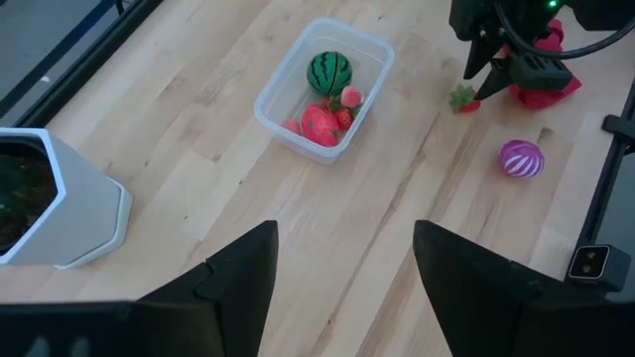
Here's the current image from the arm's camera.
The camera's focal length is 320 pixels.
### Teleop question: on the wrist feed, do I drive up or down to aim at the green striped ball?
up

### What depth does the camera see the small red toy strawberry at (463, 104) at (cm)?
45.2

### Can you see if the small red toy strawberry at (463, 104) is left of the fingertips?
no

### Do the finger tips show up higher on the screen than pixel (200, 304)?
yes

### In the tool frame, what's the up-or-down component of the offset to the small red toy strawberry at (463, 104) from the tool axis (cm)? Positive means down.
-0.3

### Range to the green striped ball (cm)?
42.2

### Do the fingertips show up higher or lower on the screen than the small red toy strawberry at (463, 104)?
lower

